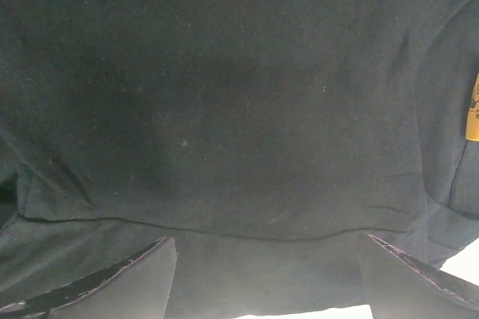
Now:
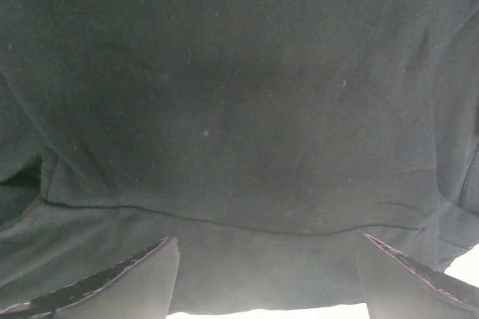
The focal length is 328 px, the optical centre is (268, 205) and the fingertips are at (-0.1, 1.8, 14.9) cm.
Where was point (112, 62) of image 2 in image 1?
[84, 76]
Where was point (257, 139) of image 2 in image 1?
[237, 147]
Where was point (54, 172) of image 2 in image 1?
[30, 188]
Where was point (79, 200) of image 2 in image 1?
[58, 214]
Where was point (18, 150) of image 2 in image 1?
out of view
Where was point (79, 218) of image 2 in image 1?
[59, 232]
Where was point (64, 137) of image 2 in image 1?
[39, 153]
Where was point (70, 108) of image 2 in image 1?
[43, 124]
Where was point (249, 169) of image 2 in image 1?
[231, 177]
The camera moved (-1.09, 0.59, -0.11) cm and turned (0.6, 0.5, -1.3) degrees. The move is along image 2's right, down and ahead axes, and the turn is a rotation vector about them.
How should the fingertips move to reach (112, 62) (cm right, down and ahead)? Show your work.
Match in image 1: (84, 76)
Lens distortion: small
Corrected for the turn = (84, 76) rotated by (-0.6, -0.5, 1.3) degrees = (84, 75)
Parallax in x = 84 − 112 = -28 px
Pixels from centre = 84 − 268 = -184 px
Depth = (focal length × move right − pixels from centre × move ahead) / parallax = (328 × (-1.09) − (-184) × (-0.11)) / (-28) = (-357.52 − 20.24) / (-28) = -377.76 / (-28) = 13.5 cm
Right of the camera = (x − centre x) × depth / focal length = (112 − 268) × 13.5 / 328 = -6.4 cm
Down from the camera = (y − centre y) × depth / focal length = (62 − 205) × 13.5 / 328 = -5.9 cm
Offset = (right, down, depth) − fingertips = (-6.4, -5.9, 13.5) − (-0.1, 1.8, 14.9) = (-6.3, -7.7, -1.4) cm
If I closed now, would that point be between the fingertips? no
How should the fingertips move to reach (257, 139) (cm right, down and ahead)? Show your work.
Match in image 1: (237, 147)
Lens distortion: small
Corrected for the turn = (237, 147) rotated by (-0.6, -0.5, 1.3) degrees = (235, 150)
Parallax in x = 235 − 257 = -22 px
Pixels from centre = 235 − 268 = -33 px
Depth = (focal length × move right − pixels from centre × move ahead) / parallax = (328 × (-1.09) − (-33) × (-0.11)) / (-22) = (-357.52 − 3.63) / (-22) = -361.15 / (-22) = 16.4 cm
Right of the camera = (x − centre x) × depth / focal length = (257 − 268) × 16.4 / 328 = -0.5 cm
Down from the camera = (y − centre y) × depth / focal length = (139 − 205) × 16.4 / 328 = -3.3 cm
Offset = (right, down, depth) − fingertips = (-0.5, -3.3, 16.4) − (-0.1, 1.8, 14.9) = (-0.4, -5.1, 1.5) cm
If I closed now, would that point be between the fingertips? no
